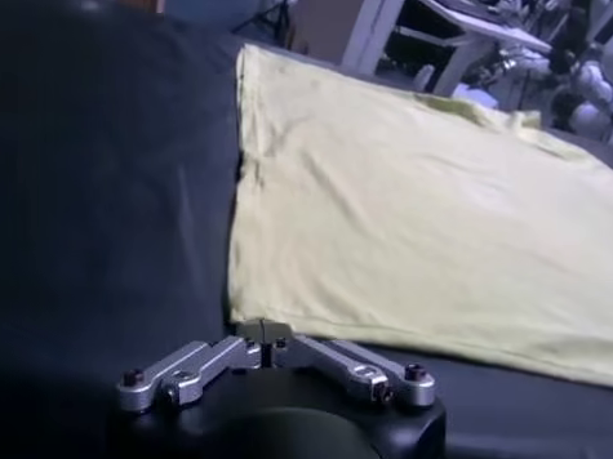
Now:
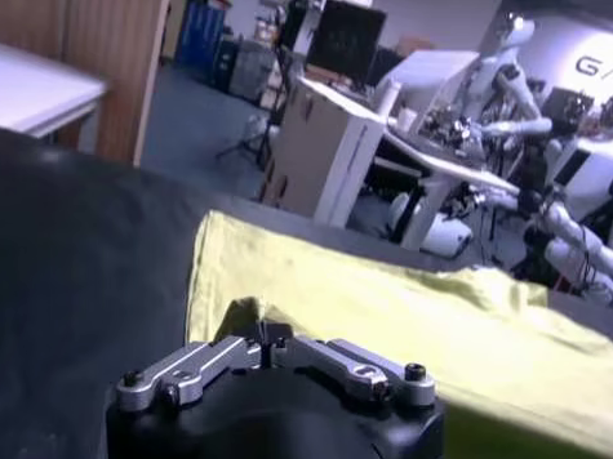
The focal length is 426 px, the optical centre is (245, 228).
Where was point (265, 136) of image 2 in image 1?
[283, 5]
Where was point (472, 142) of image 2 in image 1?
[510, 1]
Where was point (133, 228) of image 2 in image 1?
[175, 64]
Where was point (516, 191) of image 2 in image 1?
[548, 49]
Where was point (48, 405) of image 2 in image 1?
[138, 173]
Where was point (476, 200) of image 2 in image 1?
[506, 66]
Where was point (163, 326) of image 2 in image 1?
[212, 133]
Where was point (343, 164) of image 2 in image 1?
[367, 22]
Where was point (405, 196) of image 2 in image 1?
[430, 68]
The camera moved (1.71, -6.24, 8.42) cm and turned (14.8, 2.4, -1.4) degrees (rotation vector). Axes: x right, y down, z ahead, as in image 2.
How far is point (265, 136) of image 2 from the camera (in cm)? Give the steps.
In image 1: (283, 5)
Lens distortion: small
With the camera's turn undone = (283, 5) rotated by (-14.8, -2.4, 1.4) degrees = (266, 132)
Parallax in y = 132 − 136 = -4 px, too small to triangulate
Depth ≈ 363.7 cm
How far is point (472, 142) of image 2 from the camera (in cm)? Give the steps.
In image 1: (510, 1)
Lens distortion: small
With the camera's turn undone = (510, 1) rotated by (-14.8, -2.4, 1.4) degrees = (467, 137)
Parallax in x = 467 − 472 = -5 px, too small to triangulate
Depth ≈ 261.7 cm
